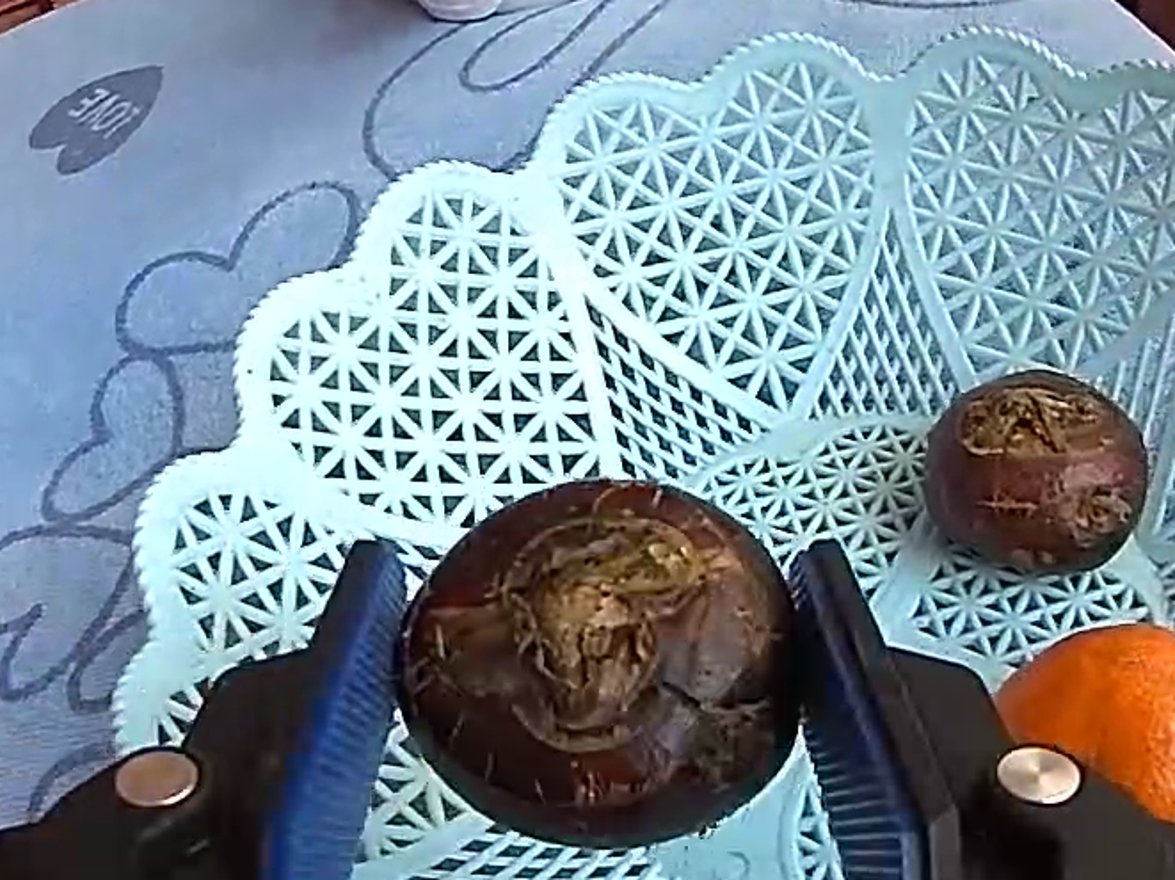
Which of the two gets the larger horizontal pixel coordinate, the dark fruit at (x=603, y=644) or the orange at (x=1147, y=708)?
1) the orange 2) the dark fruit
1)
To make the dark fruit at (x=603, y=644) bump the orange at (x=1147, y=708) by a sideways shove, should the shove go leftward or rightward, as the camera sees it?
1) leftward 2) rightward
2)
